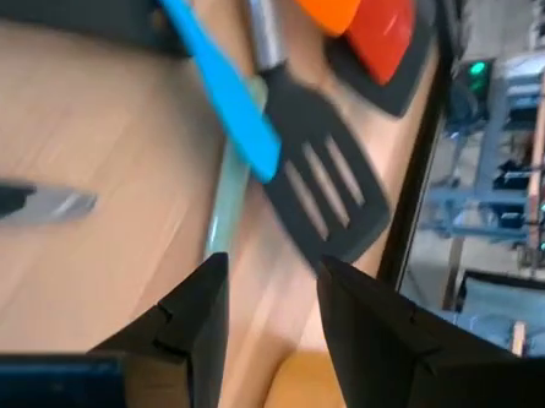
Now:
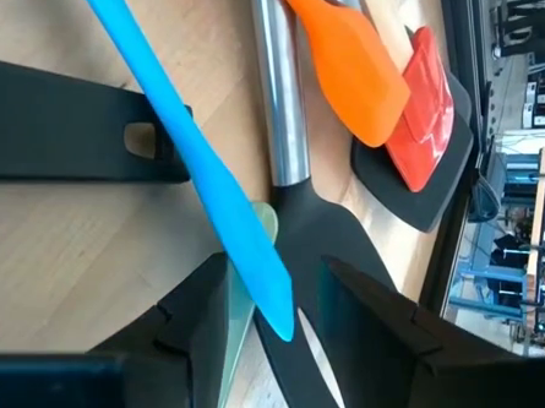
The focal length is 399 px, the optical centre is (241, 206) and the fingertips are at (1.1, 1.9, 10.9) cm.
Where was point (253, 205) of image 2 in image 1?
[243, 83]
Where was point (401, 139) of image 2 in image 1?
[363, 30]
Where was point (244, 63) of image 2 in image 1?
out of view
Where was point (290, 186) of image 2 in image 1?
[272, 70]
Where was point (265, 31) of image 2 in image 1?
out of view
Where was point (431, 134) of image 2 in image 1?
[393, 28]
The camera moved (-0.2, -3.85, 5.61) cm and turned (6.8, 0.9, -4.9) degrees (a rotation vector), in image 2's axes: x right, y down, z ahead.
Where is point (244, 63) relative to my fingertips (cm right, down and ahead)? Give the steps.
Match in image 1: out of view, so can't triangulate
Depth by eye ≈ 14.8 cm
Right of the camera = (x − centre x) × depth ÷ focal length = (244 − 241) × 14.8 ÷ 399 = 0.1 cm
Down from the camera = (y − centre y) × depth ÷ focal length = (63 − 206) × 14.8 ÷ 399 = -5.3 cm
Offset = (right, down, depth) − fingertips = (0.1, -5.3, 14.8) − (1.1, 1.9, 10.9) = (-1.0, -7.2, 3.9) cm
Is that point where the fingertips would close? no
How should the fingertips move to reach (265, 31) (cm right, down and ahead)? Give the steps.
Match in image 1: out of view, so can't triangulate
Depth by eye ≈ 14.2 cm
Right of the camera = (x − centre x) × depth ÷ focal length = (265 − 241) × 14.2 ÷ 399 = 0.9 cm
Down from the camera = (y − centre y) × depth ÷ focal length = (31 − 206) × 14.2 ÷ 399 = -6.2 cm
Offset = (right, down, depth) − fingertips = (0.9, -6.2, 14.2) − (1.1, 1.9, 10.9) = (-0.2, -8.1, 3.3) cm
Is that point where the fingertips would close? no
